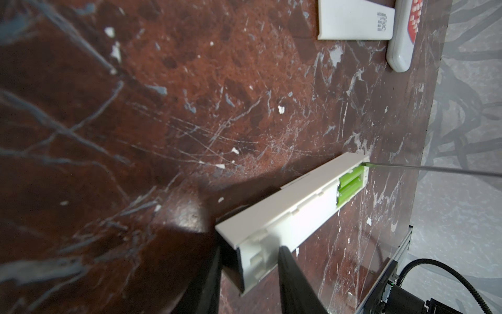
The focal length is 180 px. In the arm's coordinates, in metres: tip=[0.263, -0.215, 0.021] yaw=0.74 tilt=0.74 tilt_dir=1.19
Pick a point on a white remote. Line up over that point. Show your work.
White remote: pixel (400, 60)
Where the gripper would land: (248, 258)
Gap right in the picture ≈ 0.231 m
Gap up in the picture ≈ 0.137 m
Picture right, in the arm's axes = (cos(yaw), sin(yaw)) = (cos(0.74), sin(0.74)) = (0.738, 0.674)
Picture up, in the arm's axes = (-sin(yaw), cos(yaw)) = (-0.674, 0.738)
Move = gap right × picture right + gap up × picture up = 0.231 × (0.738, 0.674) + 0.137 × (-0.674, 0.738) = (0.078, 0.257) m
Target = tip + move = (0.263, -0.215) + (0.078, 0.257) = (0.341, 0.042) m
Length of the move = √(0.078² + 0.257²) = 0.269 m
Already lined up (within 0.02 m)? 0.269 ≥ 0.02, so no
